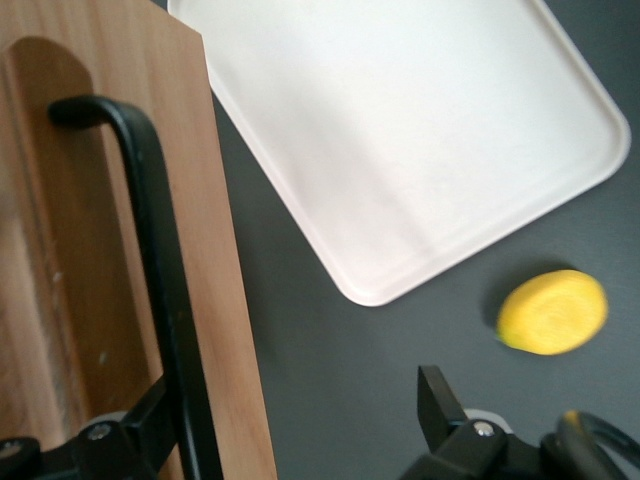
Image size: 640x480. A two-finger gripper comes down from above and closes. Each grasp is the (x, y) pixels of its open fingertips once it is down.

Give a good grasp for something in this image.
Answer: [[489, 301], [597, 335]]

